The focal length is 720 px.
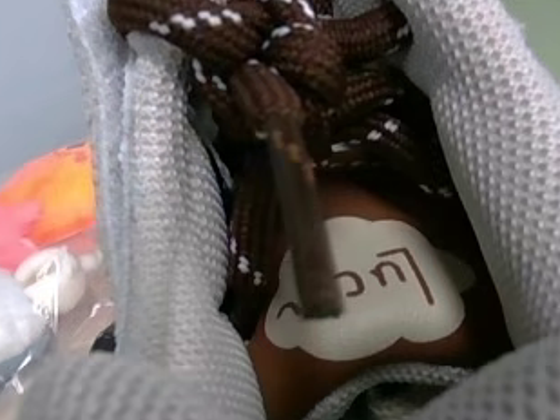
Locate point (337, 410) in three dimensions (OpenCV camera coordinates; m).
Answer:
(0.006, 0.022, 0.076)

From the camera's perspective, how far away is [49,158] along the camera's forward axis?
1.707 ft

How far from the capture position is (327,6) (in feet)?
0.280

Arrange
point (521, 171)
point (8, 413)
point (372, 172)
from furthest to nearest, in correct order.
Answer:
point (8, 413)
point (372, 172)
point (521, 171)

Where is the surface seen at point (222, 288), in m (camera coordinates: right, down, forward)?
(-0.006, 0.008, 0.076)

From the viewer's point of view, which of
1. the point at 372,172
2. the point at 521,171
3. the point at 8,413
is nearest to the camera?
the point at 521,171

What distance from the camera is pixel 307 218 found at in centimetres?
7.2

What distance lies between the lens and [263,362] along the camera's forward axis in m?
0.078

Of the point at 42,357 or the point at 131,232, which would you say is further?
the point at 42,357

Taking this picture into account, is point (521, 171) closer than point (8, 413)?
Yes

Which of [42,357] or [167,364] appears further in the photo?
[42,357]

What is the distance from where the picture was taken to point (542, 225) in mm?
62

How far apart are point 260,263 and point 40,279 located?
1.090 ft

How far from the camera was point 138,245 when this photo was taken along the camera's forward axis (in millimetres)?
71

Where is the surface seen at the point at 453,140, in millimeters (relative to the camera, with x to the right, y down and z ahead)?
(17, -7, 72)

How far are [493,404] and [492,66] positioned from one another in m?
0.033

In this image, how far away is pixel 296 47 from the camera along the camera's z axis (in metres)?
0.075

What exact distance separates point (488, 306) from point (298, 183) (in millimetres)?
25

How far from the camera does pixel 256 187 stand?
0.251 feet

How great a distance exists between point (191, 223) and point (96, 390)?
0.80 inches

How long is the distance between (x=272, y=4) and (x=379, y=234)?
0.028 metres

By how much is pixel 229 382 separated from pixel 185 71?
0.105 feet

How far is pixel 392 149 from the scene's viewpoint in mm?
82
